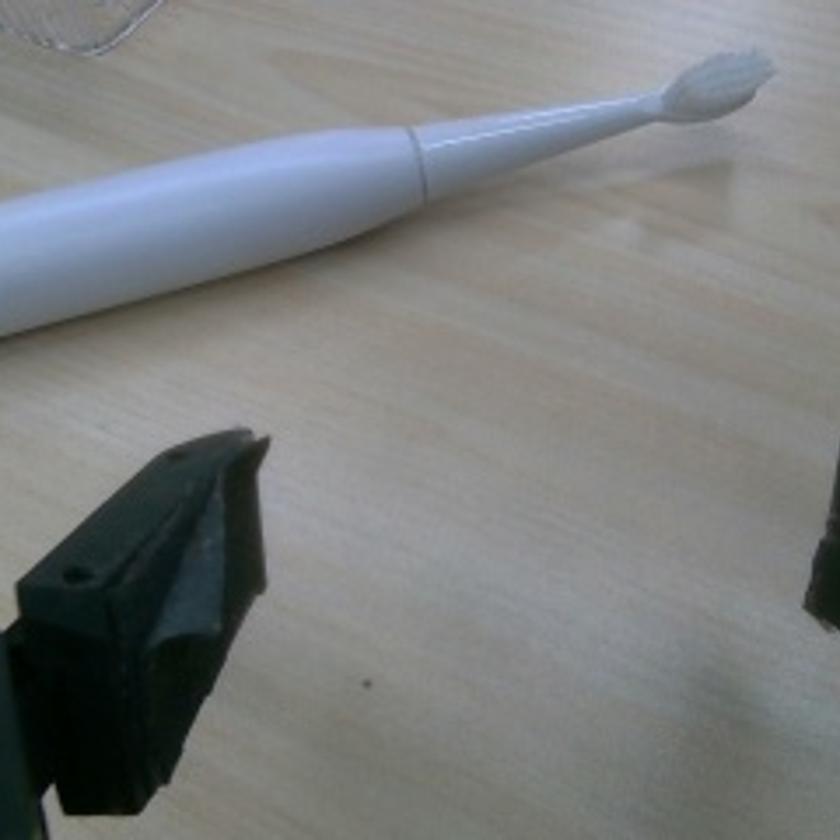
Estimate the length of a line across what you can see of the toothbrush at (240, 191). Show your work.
Physical size: about 2.4 cm
Edge pixels: (229, 149), (259, 264)
Size in the image = sqrt((259 - 229)^2 + (264 - 149)^2) = 119 px
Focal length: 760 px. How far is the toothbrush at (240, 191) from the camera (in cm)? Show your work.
Distance from the camera = focal length * physical size / size in the image = 760 * 2.4 / 119 = 15.3 cm
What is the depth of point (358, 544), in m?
0.138
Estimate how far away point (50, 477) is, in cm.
14.4
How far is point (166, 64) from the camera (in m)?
0.203
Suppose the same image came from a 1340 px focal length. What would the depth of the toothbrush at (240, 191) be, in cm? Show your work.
Distance from the camera = focal length * physical size / size in the image = 1340 * 2.4 / 119 = 27.0 cm
